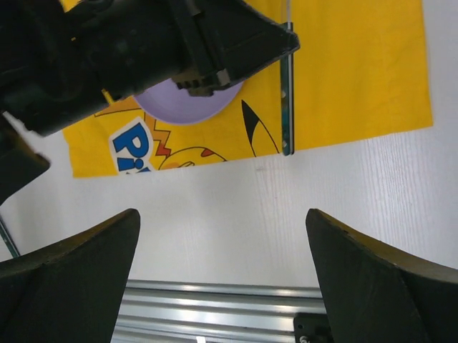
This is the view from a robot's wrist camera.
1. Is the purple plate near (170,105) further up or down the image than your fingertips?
up
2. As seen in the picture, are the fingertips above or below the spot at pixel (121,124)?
below
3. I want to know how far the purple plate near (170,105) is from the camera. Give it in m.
0.416 m
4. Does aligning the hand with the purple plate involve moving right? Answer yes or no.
no
